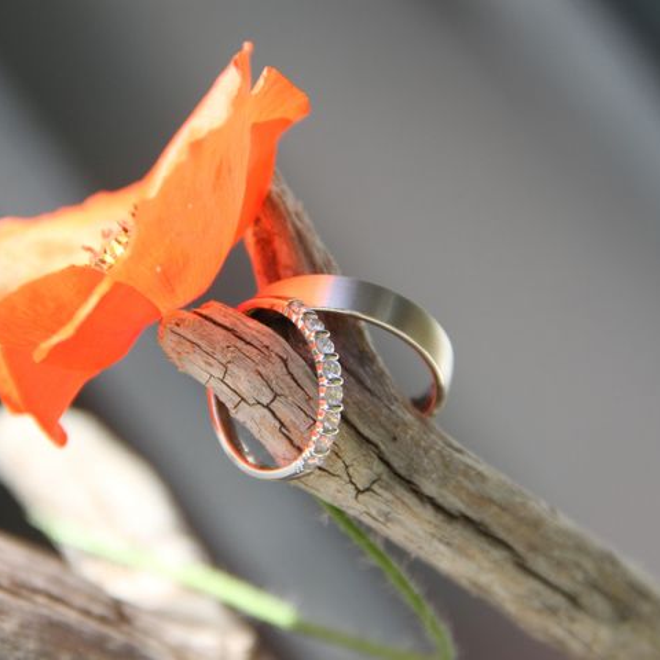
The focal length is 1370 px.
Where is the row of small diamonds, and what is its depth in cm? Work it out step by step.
Location: (323, 382)
Endpoints: (303, 303), (322, 461)
Size in the image = √((322 − 303)² + (461 − 303)²) = 159 px
Real size ≈ 1.8 cm
Distance = focal length × real size ÷ size in the image = 1370 × 1.8 ÷ 159 = 15.5 cm
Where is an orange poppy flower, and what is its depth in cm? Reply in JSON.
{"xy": [128, 256], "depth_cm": 13.8}
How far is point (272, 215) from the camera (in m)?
0.165
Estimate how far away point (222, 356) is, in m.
0.152
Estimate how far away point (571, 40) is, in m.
0.202
